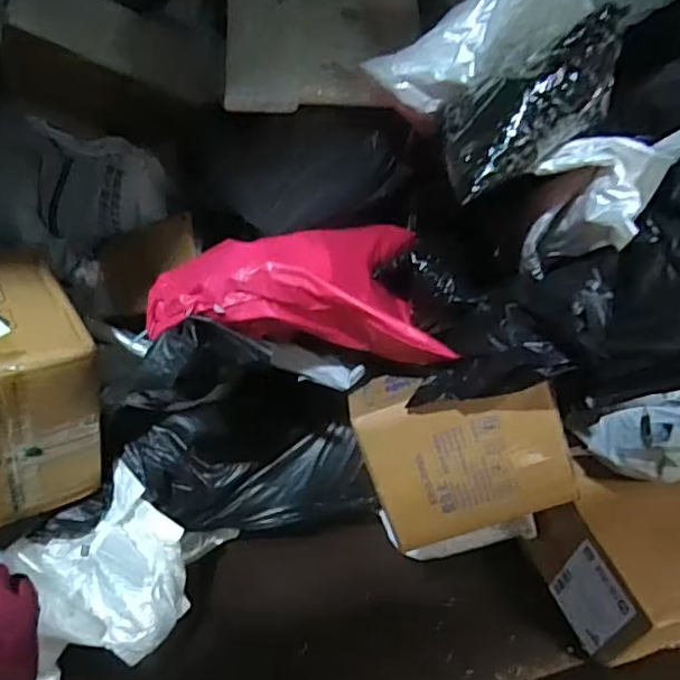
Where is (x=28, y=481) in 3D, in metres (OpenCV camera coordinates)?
(-0.297, 0.134, 0.579)

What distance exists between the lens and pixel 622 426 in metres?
0.52

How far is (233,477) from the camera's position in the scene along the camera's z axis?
658mm

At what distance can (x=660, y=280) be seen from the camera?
0.47 metres

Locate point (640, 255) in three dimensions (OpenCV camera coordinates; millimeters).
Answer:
(218, -60, 486)

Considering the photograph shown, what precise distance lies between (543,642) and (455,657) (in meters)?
0.09

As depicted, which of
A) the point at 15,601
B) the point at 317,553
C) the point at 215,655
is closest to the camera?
the point at 15,601

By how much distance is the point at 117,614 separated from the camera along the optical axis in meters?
0.59

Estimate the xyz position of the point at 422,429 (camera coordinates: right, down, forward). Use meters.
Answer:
(0.066, 0.073, 0.511)

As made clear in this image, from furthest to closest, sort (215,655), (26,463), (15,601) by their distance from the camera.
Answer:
(215,655) > (26,463) > (15,601)

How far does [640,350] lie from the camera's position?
48.2cm

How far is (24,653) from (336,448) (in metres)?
0.35

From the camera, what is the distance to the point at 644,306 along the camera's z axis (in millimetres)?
482

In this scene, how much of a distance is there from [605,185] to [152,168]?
41.8 cm

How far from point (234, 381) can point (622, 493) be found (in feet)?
1.31

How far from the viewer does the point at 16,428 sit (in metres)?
0.53

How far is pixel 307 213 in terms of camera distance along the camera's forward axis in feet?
1.88

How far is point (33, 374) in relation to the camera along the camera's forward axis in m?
0.50

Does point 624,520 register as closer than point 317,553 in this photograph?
Yes

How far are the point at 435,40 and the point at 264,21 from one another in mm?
156

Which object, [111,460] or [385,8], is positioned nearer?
[385,8]

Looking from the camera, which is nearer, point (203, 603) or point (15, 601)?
point (15, 601)

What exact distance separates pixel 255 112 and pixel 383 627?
0.53m
